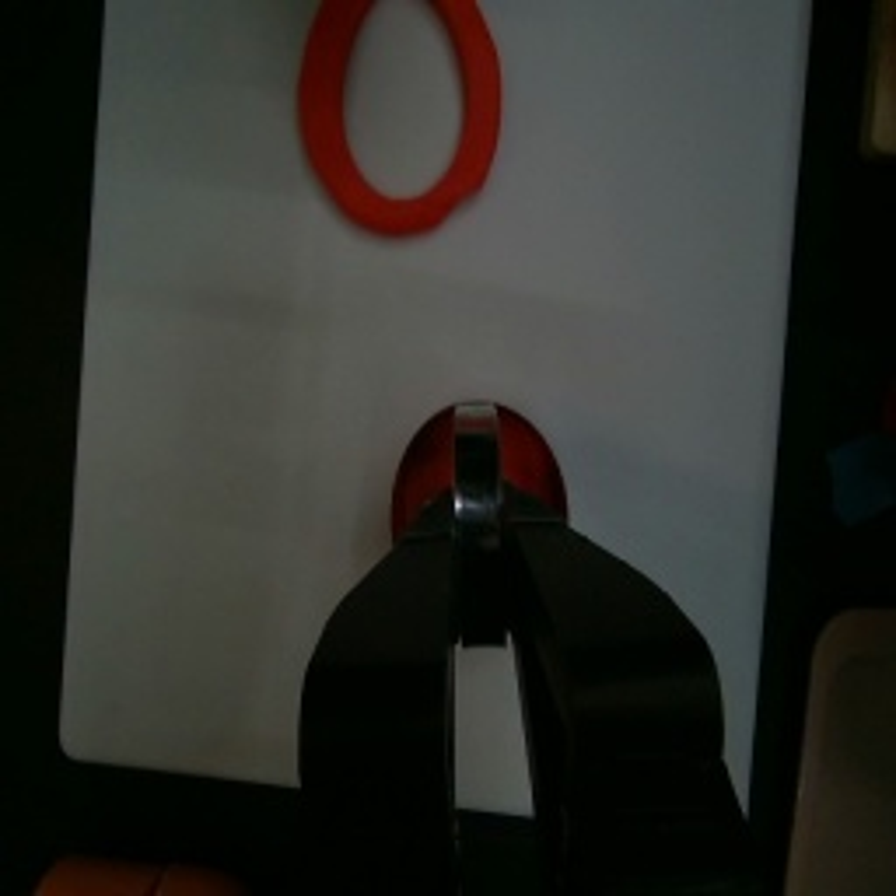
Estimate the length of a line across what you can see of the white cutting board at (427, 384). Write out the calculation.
True size ≈ 23.8 cm
Opposite edges: (84, 363), (775, 407)
Apparent size = sqrt((775 - 84)^2 + (407 - 363)^2) = 692 px
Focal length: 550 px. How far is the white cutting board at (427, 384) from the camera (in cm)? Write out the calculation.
Distance = focal length * true size / apparent size = 550 * 23.8 / 692 = 18.9 cm
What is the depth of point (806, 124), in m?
0.184
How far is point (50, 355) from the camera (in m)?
0.186
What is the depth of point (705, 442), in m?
0.189
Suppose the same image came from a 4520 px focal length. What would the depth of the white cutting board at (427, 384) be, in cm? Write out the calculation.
Distance = focal length * true size / apparent size = 4520 * 23.8 / 692 = 155.5 cm
